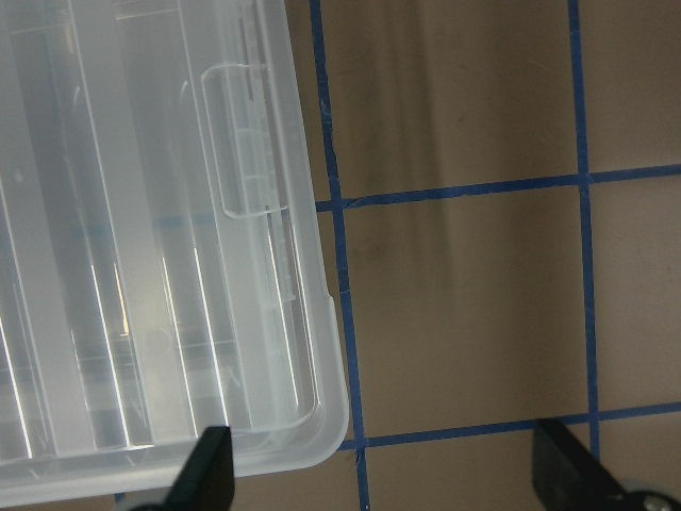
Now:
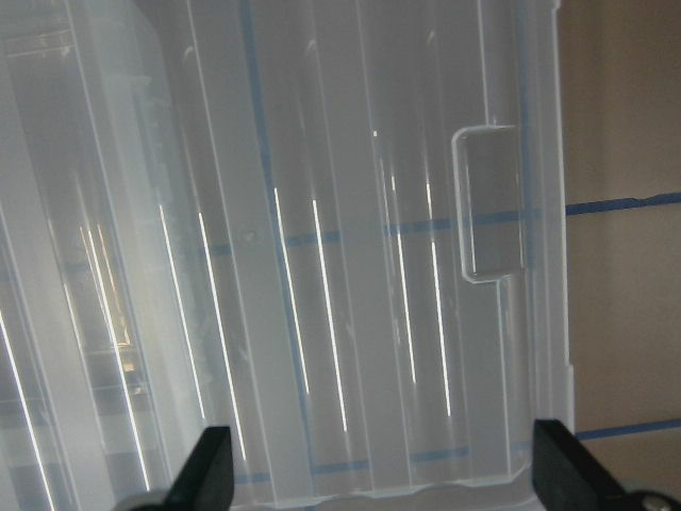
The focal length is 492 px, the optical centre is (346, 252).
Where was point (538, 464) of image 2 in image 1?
on the gripper
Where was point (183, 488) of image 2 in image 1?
on the gripper
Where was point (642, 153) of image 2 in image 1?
out of view
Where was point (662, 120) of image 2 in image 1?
out of view
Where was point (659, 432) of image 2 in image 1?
out of view
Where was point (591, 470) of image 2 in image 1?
on the gripper
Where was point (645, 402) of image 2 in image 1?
out of view
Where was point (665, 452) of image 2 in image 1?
out of view
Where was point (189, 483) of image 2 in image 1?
on the gripper
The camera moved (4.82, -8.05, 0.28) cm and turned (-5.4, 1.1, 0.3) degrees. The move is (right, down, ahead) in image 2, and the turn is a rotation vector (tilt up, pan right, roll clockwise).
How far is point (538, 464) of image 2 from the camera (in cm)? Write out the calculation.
Same point in image 1: it moves with the camera, so can't triangulate
Depth by eye ≈ 14.3 cm
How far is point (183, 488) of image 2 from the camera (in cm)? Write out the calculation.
Same point in image 1: it moves with the camera, so can't triangulate
Depth by eye ≈ 11.2 cm
